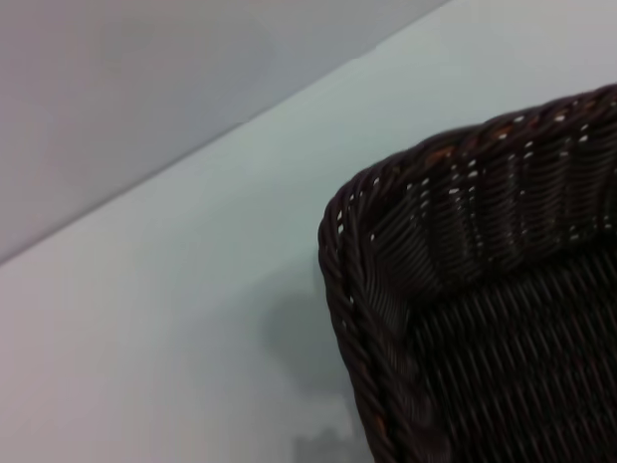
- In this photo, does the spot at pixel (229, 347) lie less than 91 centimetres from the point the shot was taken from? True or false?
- True.
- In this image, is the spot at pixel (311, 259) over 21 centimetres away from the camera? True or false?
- True.
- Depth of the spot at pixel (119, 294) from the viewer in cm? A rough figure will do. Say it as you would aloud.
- Forty-five centimetres.
